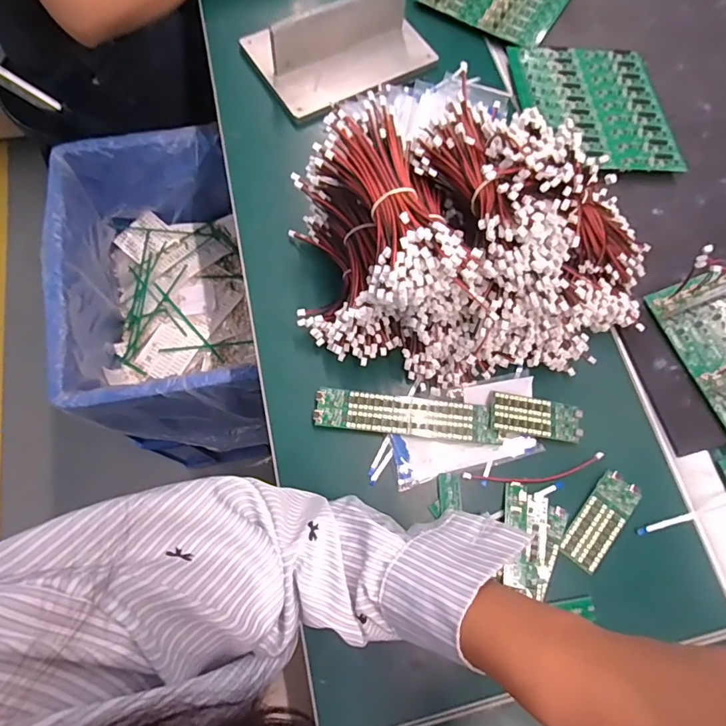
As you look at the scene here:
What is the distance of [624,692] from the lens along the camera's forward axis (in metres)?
0.173

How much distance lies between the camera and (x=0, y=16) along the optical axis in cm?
64.8

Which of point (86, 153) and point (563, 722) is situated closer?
point (563, 722)

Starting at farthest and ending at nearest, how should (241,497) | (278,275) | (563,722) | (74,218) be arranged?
(74,218) → (278,275) → (241,497) → (563,722)

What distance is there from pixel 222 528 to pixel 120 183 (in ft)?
2.234

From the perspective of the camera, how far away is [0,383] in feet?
3.650

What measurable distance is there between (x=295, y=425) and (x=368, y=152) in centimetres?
23.4

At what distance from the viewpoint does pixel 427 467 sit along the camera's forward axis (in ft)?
1.365

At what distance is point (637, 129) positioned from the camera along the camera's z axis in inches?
21.10

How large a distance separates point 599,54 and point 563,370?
16.47 inches

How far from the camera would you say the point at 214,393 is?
0.610 m

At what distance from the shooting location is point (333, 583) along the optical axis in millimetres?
285

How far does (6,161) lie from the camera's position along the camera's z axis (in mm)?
1243

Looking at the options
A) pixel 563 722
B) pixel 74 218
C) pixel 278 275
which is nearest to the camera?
pixel 563 722

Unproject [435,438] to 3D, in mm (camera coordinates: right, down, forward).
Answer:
(64, 67, 421)

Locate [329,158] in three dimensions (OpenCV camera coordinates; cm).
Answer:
(-2.6, -15.8, 36.6)

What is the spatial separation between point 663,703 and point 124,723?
0.183 meters

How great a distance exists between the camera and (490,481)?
0.417 m

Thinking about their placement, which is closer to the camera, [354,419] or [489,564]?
[489,564]

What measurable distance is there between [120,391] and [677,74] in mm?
792

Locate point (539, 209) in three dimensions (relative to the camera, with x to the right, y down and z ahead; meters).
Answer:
(0.127, -0.110, 0.341)

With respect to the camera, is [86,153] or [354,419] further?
[86,153]

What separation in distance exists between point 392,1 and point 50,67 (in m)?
0.520
